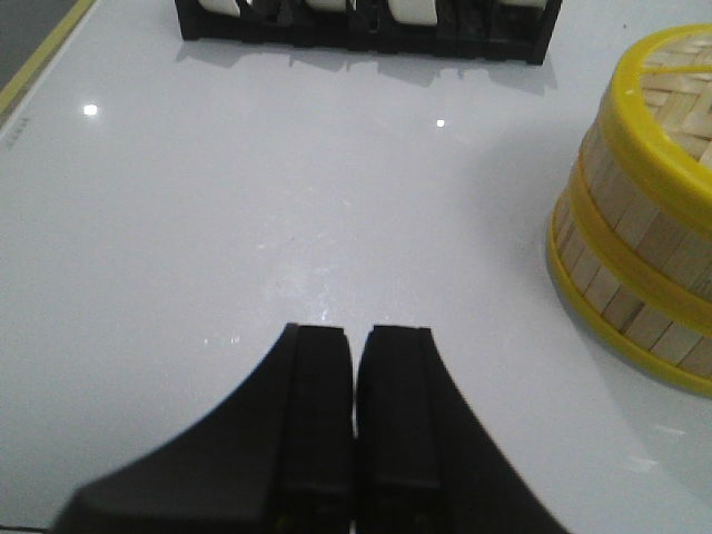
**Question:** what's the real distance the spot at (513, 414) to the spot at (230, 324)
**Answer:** 19.4 cm

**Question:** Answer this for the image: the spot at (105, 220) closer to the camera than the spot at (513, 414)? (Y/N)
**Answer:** N

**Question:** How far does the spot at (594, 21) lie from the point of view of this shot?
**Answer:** 67.7 cm

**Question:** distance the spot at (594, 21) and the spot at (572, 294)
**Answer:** 44.4 cm

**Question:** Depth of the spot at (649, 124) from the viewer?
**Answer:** 31.0 cm

